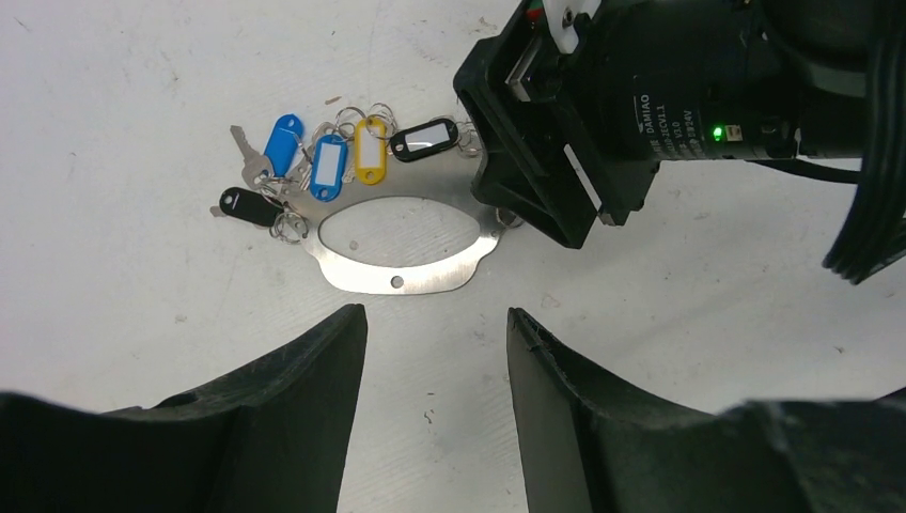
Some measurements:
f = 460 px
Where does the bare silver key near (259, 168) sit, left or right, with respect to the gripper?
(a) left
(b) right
(a)

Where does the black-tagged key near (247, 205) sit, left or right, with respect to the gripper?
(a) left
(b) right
(a)

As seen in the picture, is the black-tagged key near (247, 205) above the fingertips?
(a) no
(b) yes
(b)

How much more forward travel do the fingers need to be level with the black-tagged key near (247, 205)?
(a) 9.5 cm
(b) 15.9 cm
(b)

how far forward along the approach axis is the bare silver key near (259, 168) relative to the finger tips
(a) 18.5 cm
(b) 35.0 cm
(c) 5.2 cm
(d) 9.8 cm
(a)

